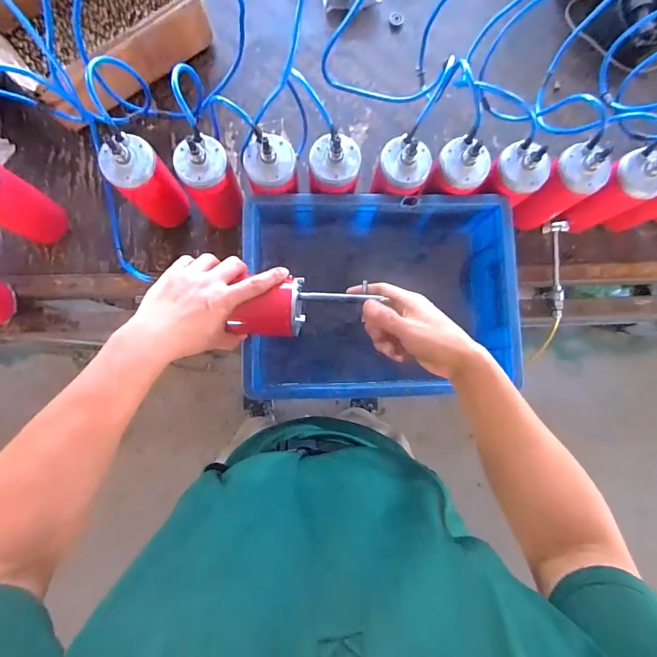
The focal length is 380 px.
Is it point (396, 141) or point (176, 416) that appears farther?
point (176, 416)

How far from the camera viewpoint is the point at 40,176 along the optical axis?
67.7 centimetres

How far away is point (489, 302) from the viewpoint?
595 mm

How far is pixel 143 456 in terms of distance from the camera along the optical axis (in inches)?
53.11

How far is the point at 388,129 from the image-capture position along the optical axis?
0.715 meters

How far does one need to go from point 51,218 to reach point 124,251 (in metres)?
0.113

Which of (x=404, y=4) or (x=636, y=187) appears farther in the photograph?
(x=404, y=4)

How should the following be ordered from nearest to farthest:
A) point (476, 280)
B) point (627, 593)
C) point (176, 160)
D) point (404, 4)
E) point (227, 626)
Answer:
1. point (227, 626)
2. point (627, 593)
3. point (176, 160)
4. point (476, 280)
5. point (404, 4)

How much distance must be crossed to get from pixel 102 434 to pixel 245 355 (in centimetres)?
20.5

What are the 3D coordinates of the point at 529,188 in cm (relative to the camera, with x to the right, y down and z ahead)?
(29.0, -20.2, 54.8)

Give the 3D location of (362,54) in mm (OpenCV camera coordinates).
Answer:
(65, -525, 726)

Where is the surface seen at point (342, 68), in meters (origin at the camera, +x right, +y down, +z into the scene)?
(0.026, -0.492, 0.717)

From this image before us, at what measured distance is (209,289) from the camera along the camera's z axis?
0.432 m

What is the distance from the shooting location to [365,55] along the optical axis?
727 millimetres

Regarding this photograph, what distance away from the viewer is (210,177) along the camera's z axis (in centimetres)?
52.6

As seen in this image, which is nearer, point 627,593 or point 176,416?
point 627,593

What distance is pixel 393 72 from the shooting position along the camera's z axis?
0.723 m

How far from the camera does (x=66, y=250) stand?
670 millimetres

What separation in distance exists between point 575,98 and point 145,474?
1.528 m

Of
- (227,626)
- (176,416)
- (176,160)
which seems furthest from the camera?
(176,416)

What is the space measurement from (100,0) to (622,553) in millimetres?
1118

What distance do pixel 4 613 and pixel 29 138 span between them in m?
0.750

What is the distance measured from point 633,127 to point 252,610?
887 millimetres
